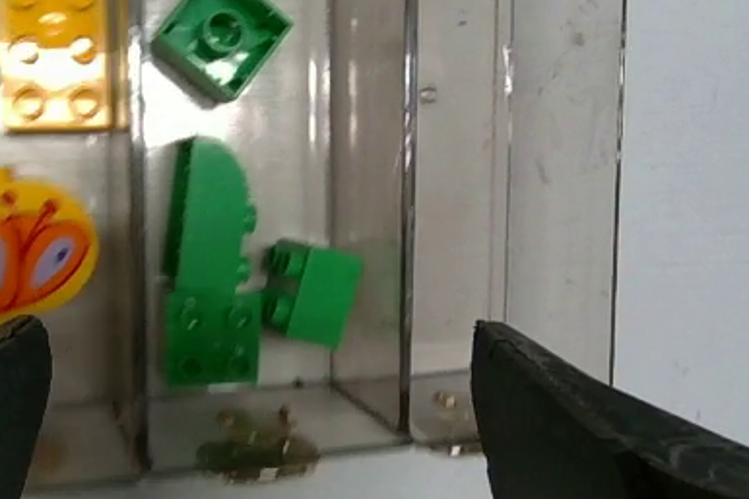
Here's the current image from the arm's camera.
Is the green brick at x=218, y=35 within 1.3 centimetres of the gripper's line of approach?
No.
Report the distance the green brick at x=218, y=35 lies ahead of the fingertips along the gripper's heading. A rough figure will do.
0.13 metres.
